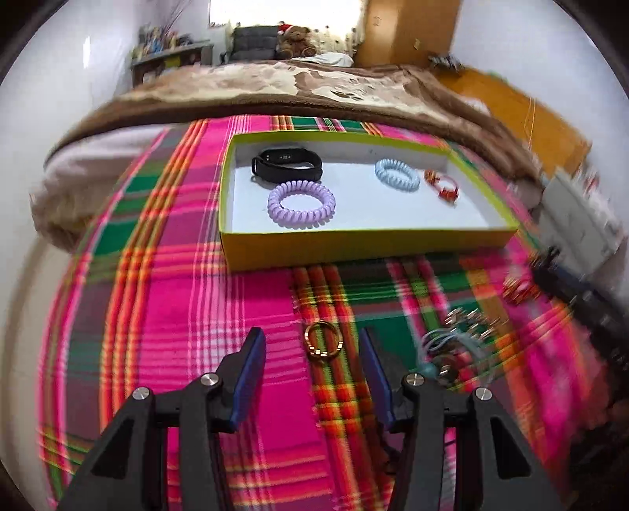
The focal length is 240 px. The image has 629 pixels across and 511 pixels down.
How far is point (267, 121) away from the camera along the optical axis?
0.990 ft

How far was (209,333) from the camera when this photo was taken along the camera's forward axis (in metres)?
0.123

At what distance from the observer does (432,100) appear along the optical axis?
99.0 centimetres

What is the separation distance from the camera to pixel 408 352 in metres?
0.131

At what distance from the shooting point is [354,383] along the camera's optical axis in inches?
4.62

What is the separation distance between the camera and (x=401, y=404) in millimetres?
69

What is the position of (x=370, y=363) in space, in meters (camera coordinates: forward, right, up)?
(0.096, 0.025, -0.039)

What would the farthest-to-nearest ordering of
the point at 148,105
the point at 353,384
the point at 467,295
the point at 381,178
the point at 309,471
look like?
1. the point at 148,105
2. the point at 381,178
3. the point at 467,295
4. the point at 353,384
5. the point at 309,471

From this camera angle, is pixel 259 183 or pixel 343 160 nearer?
pixel 259 183

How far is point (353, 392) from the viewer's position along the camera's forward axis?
0.114m

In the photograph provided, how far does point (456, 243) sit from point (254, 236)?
0.520 feet

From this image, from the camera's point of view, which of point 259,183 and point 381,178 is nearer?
point 259,183

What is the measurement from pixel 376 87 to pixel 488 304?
1284mm

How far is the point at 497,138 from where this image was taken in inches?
24.91

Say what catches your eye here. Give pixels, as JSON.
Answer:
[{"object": "gold ring", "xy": [323, 340]}]

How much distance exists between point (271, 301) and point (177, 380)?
2.81 inches

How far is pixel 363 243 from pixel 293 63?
1.711m

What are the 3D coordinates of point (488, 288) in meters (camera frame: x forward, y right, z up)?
(0.168, 0.154, -0.016)
